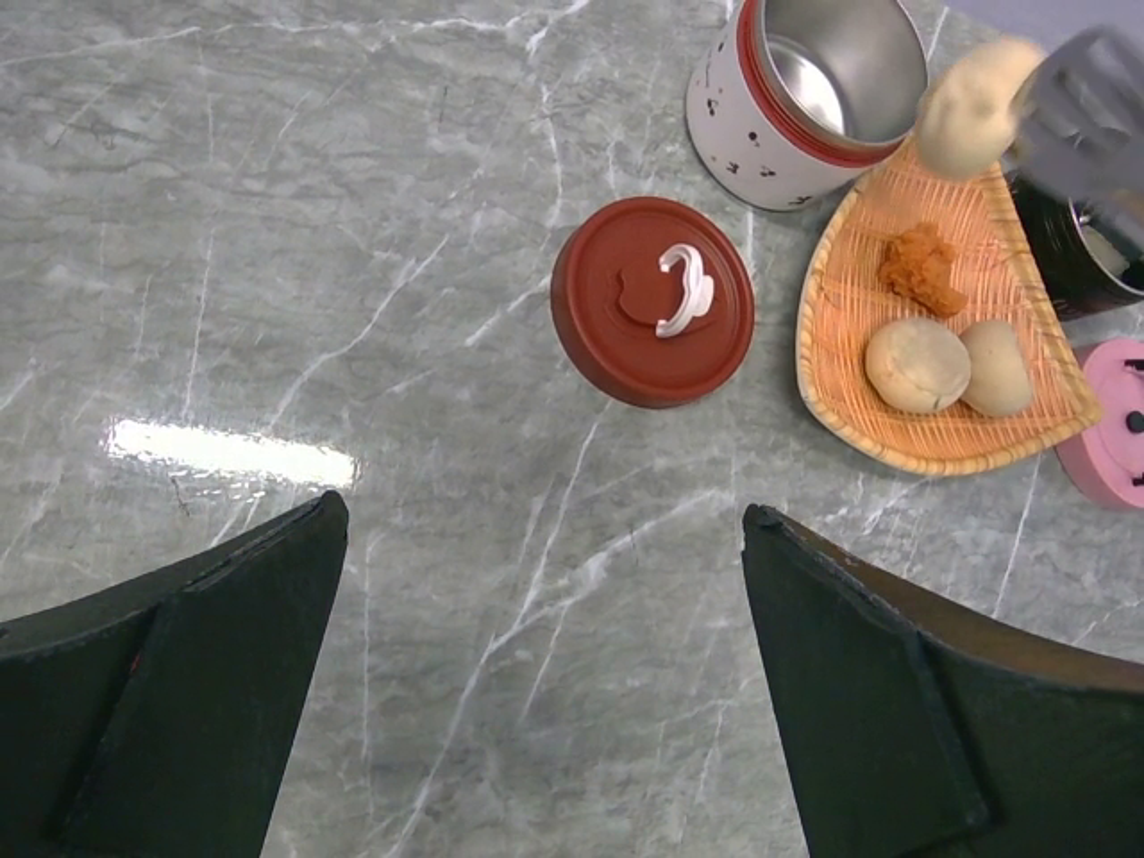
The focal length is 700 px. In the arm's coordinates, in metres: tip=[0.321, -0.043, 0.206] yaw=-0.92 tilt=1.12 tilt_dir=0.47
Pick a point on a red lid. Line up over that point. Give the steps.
Red lid: pixel (614, 294)
Going straight down, the gripper lands at: (413, 549)
Offset right in the picture ~ 0.094 m
Offset up in the picture ~ 0.135 m
Picture right, in the arm's axes = (cos(yaw), sin(yaw)) = (cos(-0.92), sin(-0.92)) = (0.606, -0.796)
Picture up, in the arm's axes = (-sin(yaw), cos(yaw)) = (0.796, 0.606)
Move = offset right * picture right + offset up * picture up = 0.094 * (0.606, -0.796) + 0.135 * (0.796, 0.606) = (0.164, 0.007) m
New position = tip + move = (0.321, -0.043) + (0.164, 0.007) = (0.485, -0.036) m
Distance to move = sqrt(0.164**2 + 0.007**2) = 0.164 m
Already lined up (within 0.02 m)? 0.164 >= 0.02, so no
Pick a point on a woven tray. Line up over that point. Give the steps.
Woven tray: pixel (955, 442)
Going straight down, the gripper lands at: (413, 549)
Offset right in the picture ~ 0.323 m
Offset up in the picture ~ 0.074 m
Picture right, in the arm's axes = (cos(yaw), sin(yaw)) = (cos(-0.92), sin(-0.92)) = (0.606, -0.796)
Picture up, in the arm's axes = (-sin(yaw), cos(yaw)) = (0.796, 0.606)
Move = offset right * picture right + offset up * picture up = 0.323 * (0.606, -0.796) + 0.074 * (0.796, 0.606) = (0.255, -0.212) m
New position = tip + move = (0.321, -0.043) + (0.255, -0.212) = (0.576, -0.255) m
Distance to move = sqrt(0.255**2 + (-0.212)**2) = 0.332 m
Already lined up (within 0.02 m)? 0.332 >= 0.02, so no
